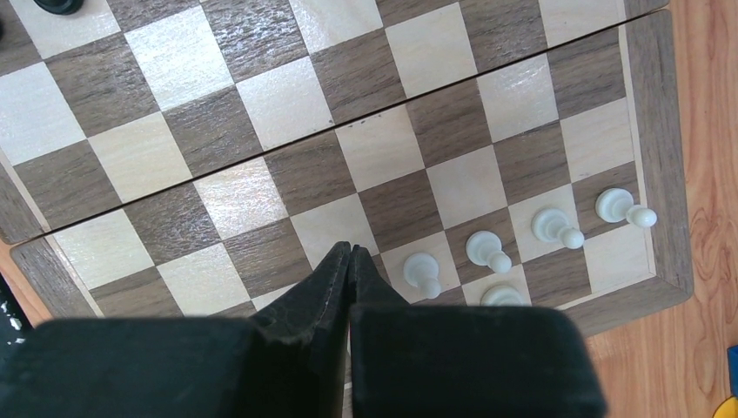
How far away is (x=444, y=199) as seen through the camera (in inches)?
6.45

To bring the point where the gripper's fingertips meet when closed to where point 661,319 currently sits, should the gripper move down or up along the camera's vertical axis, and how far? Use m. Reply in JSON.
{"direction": "down", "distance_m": 0.050}

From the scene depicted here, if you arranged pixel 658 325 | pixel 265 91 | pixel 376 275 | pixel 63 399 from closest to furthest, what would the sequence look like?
1. pixel 63 399
2. pixel 376 275
3. pixel 265 91
4. pixel 658 325

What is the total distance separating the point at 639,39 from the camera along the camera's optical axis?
153 mm

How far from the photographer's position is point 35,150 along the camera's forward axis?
14.3 centimetres

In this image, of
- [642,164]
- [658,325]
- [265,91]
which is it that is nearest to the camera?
[265,91]

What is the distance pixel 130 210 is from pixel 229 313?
0.061m

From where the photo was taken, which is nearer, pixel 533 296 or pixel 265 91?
pixel 265 91

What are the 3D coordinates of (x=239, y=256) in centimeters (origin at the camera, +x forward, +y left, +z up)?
(16.2, 5.4, -2.2)

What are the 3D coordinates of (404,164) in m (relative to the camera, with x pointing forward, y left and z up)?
(0.158, -0.016, 0.018)

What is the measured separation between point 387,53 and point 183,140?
0.288 ft

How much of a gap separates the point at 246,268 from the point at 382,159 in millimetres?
76

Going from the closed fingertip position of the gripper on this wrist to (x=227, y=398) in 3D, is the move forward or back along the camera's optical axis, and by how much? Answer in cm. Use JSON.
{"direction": "back", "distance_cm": 11.7}

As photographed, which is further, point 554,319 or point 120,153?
point 120,153

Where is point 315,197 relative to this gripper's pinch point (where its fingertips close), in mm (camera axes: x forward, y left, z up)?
(9, 15, 22)

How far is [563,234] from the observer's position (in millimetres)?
154

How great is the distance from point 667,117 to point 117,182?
0.773ft

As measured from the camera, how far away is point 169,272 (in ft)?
0.526

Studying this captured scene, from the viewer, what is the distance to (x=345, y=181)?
0.158 m

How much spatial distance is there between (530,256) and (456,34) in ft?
0.343

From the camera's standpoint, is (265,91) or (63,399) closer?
(63,399)

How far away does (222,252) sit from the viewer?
16.1 cm

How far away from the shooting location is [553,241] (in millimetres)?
175

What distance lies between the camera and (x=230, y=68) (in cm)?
14.2

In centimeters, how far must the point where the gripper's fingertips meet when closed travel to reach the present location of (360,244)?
1.7

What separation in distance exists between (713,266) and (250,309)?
0.261 meters

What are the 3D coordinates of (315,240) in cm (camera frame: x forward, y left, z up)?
(16.3, 2.2, -1.5)
